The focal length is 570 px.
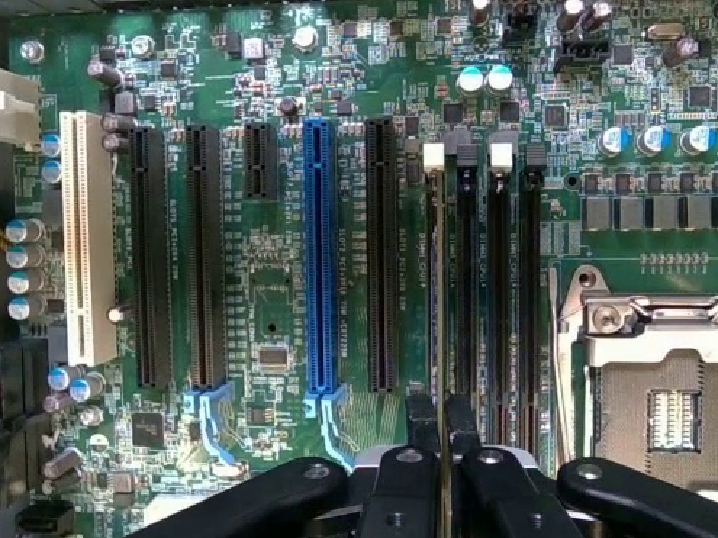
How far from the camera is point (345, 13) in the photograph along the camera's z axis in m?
0.191

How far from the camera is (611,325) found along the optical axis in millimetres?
179

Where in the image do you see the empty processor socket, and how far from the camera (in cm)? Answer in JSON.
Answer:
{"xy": [676, 406], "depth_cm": 18.1}

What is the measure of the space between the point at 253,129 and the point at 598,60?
0.372ft

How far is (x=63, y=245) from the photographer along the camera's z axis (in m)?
0.210

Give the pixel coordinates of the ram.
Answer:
(441, 332)

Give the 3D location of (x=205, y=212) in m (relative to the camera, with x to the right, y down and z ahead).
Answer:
(-0.052, -0.019, 0.197)

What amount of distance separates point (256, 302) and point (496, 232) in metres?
0.086

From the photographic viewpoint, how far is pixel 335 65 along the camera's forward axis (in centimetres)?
19.3

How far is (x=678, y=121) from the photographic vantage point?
0.580 ft

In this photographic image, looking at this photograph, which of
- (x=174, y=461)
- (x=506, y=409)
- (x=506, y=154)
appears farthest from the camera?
(x=174, y=461)

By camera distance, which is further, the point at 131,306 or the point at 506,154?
the point at 131,306

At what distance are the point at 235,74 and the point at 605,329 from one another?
151 mm

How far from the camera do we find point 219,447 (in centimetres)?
19.3

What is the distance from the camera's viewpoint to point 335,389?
0.641 feet

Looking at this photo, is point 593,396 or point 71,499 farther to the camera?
point 71,499

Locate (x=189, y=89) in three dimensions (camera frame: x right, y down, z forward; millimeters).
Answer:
(-59, -63, 201)

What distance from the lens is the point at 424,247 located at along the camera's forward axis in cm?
19.1

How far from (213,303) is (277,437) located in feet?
0.171

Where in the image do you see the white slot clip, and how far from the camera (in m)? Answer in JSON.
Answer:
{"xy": [435, 157], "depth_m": 0.172}
